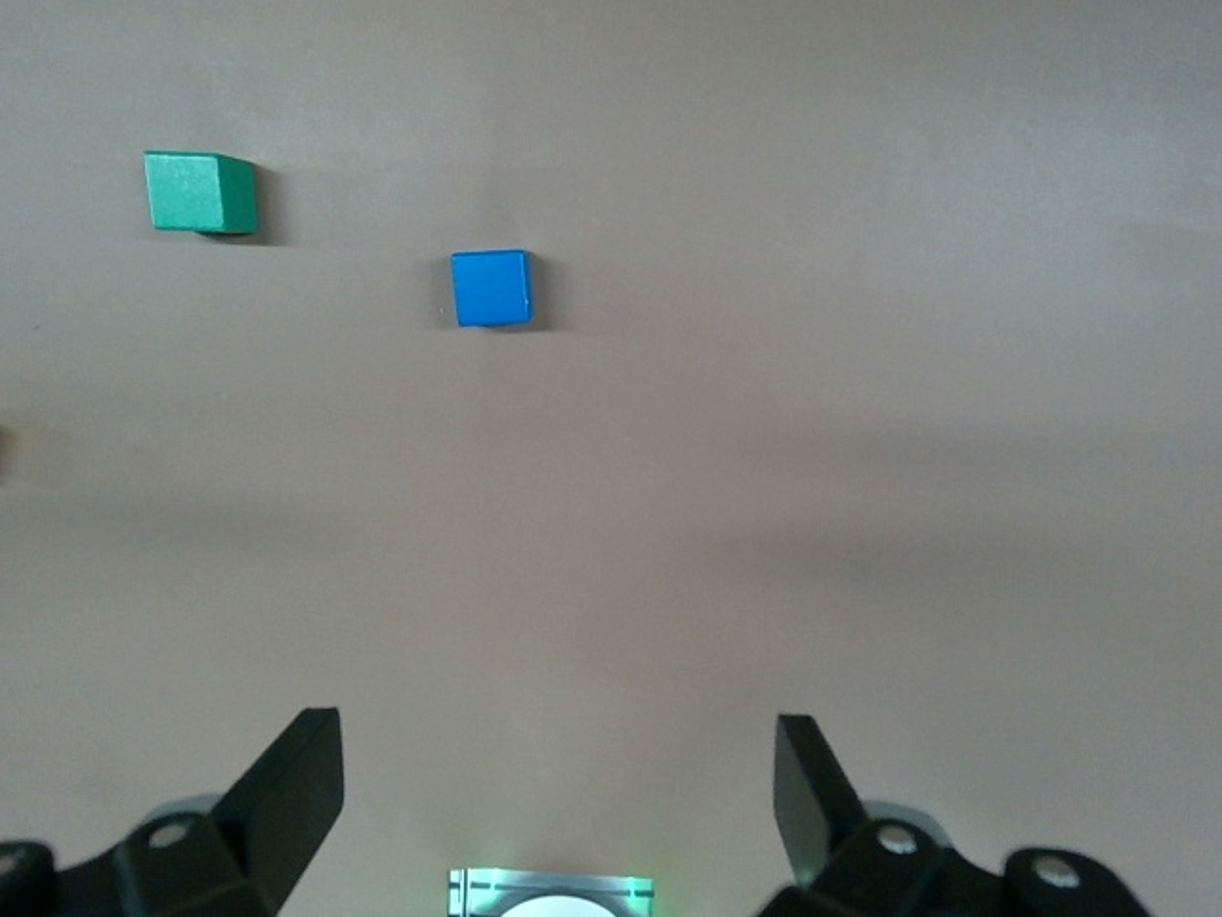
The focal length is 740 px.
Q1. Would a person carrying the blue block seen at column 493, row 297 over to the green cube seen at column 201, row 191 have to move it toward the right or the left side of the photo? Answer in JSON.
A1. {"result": "left"}

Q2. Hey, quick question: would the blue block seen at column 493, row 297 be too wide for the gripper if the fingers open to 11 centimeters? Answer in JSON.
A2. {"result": false}

